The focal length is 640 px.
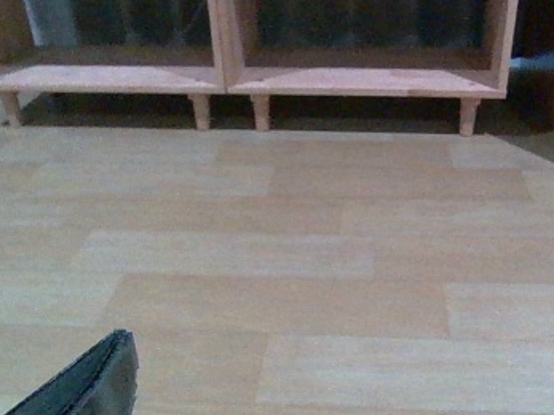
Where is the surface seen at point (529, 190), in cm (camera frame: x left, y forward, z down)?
(-46.6, 113.7, -3.1)

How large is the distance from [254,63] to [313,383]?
37.35 inches

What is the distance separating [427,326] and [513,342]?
11.6 centimetres

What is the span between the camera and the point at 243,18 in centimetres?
145.2

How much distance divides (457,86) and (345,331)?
71.9 centimetres

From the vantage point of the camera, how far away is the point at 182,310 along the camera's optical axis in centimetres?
91.5

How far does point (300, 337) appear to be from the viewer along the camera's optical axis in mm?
853

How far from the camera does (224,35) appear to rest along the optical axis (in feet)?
4.456

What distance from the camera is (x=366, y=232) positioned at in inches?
41.47

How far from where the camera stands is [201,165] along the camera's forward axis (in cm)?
128.2

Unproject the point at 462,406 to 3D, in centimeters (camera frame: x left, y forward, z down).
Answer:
(-22.0, 73.6, 23.7)

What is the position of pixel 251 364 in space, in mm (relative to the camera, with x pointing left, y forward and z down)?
(32, 820, 202)

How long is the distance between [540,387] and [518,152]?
2.107 feet

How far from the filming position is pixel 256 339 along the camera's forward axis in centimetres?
85.9

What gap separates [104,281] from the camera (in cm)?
98.2

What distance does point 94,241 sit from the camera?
1.070 meters
